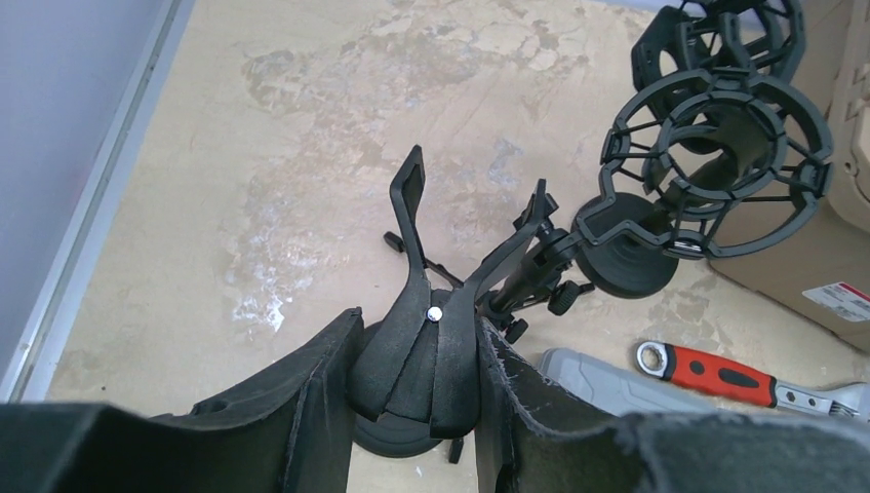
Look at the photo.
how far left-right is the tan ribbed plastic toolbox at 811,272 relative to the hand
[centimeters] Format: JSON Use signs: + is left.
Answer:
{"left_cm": -32.4}
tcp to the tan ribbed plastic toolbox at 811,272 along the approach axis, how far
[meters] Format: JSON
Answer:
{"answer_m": 0.152}
